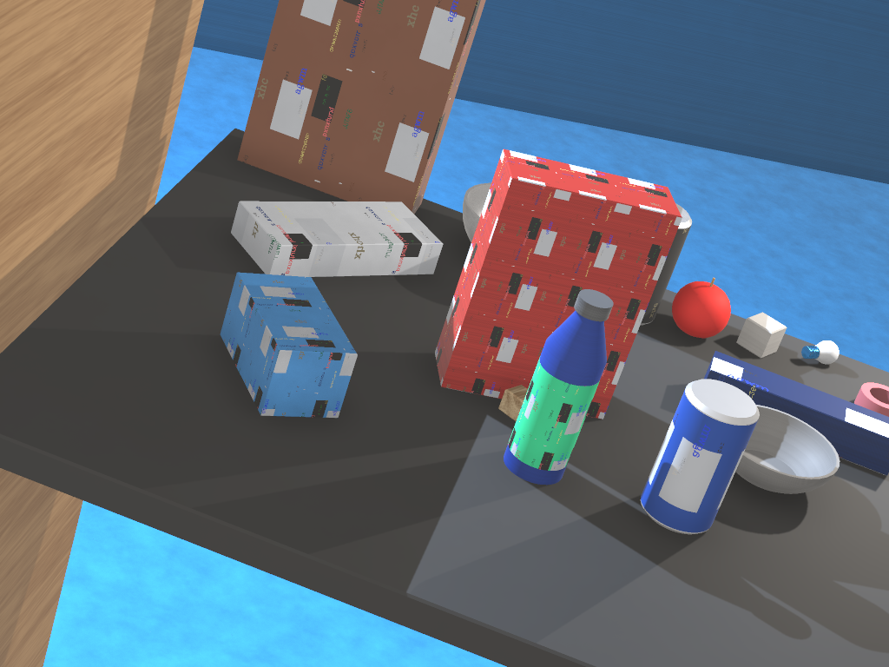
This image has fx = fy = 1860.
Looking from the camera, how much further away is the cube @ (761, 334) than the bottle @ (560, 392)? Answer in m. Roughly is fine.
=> 0.4
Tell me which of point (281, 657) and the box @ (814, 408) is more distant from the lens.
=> point (281, 657)
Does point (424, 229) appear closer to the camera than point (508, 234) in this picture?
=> no
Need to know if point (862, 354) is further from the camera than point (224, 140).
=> yes
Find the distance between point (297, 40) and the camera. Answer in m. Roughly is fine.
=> 1.9
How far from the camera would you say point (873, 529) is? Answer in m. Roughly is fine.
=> 1.7
